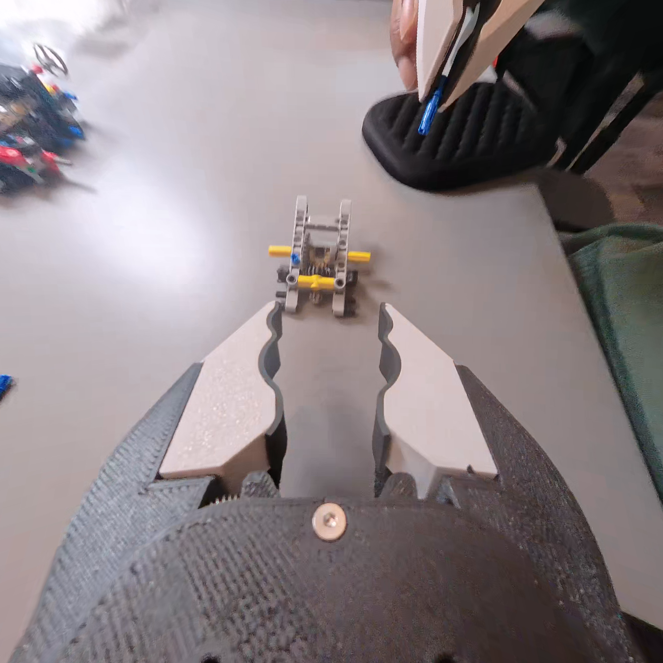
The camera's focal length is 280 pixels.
how far between point (587, 127) and point (325, 344)
Measure in m. 0.978 m.
Does the pale grey table at (179, 233) sit beyond the 0.4 m mark from the camera? No.
Checking: how far is the pale grey table at (179, 233) from the slim blue pin at (429, 114) in m? 0.191 m.
Determine the distance from point (578, 316) to point (527, 287). Measure in m. 0.040 m.
Compared to the slim blue pin at (429, 114), how much farther from the lens is point (578, 316) in m? 0.076 m.
point (527, 287) further than 0.4 m from cam No.
